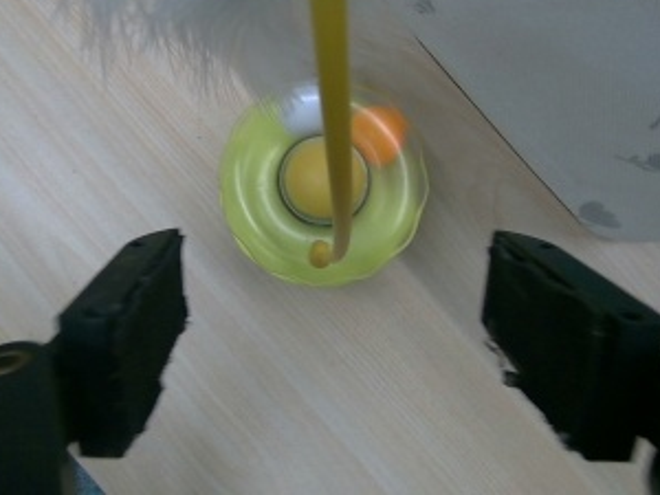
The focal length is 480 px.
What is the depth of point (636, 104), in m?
0.159
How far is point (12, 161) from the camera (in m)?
0.245
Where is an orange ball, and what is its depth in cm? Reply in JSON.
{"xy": [379, 122], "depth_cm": 20.2}
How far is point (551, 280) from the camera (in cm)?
8.0
